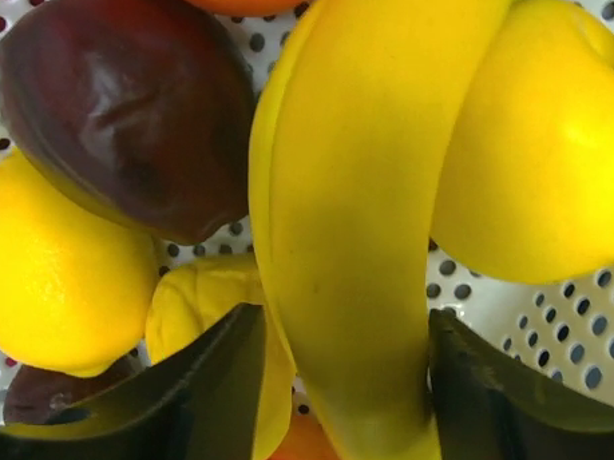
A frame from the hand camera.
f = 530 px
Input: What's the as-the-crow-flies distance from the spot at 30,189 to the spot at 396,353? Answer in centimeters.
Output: 14.6 cm
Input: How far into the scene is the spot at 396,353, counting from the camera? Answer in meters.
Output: 0.112 m
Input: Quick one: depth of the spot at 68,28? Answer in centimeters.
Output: 14.7 cm
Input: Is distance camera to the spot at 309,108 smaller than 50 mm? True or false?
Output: False
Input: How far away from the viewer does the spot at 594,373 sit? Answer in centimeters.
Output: 13.7 cm
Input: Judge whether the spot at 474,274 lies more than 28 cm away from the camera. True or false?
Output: False
